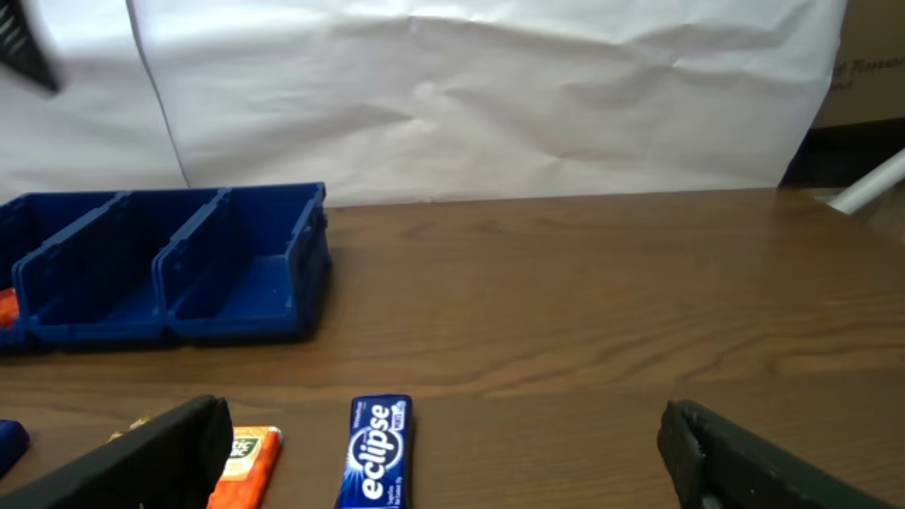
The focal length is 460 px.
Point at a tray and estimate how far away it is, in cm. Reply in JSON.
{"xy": [168, 269], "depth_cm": 34.8}
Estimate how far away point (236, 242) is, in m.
0.461
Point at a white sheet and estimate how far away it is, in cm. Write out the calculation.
Pixel: (481, 98)
Endpoints: (166, 103), (820, 103)
Size in pixels = 820 − 166 = 654 px
Actual size ≈ 80.4 cm
Depth = focal length × actual size ÷ size in pixels = 460 × 80.4 ÷ 654 = 56.6 cm
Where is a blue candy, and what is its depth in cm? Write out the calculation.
Pixel: (376, 453)
Endpoints: (348, 451), (407, 452)
Size in pixels = √((407 − 348)² + (452 − 451)²) = 59 px
Actual size ≈ 3.4 cm
Depth = focal length × actual size ÷ size in pixels = 460 × 3.4 ÷ 59 = 26.5 cm
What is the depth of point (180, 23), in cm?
49.2
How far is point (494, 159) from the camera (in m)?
0.604
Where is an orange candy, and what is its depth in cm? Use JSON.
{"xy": [249, 453], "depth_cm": 26.9}
